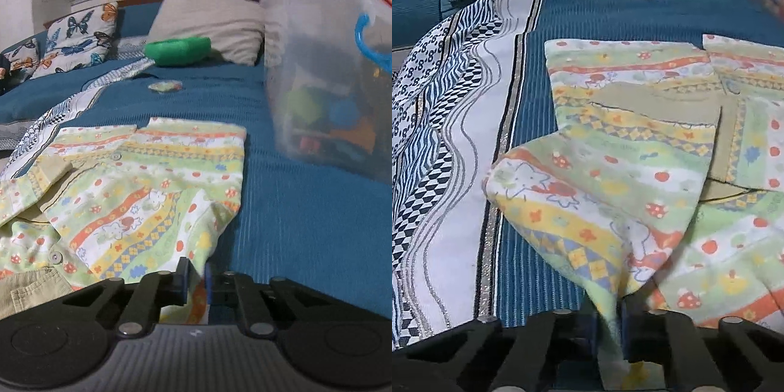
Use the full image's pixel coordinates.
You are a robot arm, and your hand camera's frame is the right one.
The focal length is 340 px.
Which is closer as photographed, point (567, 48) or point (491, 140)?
point (491, 140)

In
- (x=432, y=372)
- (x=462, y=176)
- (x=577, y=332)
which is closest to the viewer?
(x=432, y=372)

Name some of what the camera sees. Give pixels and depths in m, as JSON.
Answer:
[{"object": "patterned shirt", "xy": [653, 147], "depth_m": 0.215}]

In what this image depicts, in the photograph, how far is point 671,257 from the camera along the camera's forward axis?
0.171m

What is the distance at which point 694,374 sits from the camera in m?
0.064

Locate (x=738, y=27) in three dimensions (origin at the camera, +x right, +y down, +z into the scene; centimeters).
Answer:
(20.0, -23.5, 39.6)

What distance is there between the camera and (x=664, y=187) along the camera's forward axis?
194mm

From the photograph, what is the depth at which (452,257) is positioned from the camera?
0.597ft

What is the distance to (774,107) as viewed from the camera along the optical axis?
0.255 meters

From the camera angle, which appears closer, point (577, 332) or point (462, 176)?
point (577, 332)

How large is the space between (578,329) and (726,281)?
0.097 m

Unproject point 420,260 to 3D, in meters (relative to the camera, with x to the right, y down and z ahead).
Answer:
(-0.099, 0.036, 0.181)

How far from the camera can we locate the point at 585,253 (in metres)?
0.147

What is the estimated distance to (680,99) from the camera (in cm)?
25.6

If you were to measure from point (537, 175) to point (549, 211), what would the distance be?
25 mm

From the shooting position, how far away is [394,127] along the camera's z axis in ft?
0.956

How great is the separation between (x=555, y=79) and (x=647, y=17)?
7.48 inches

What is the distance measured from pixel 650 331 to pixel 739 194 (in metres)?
0.130
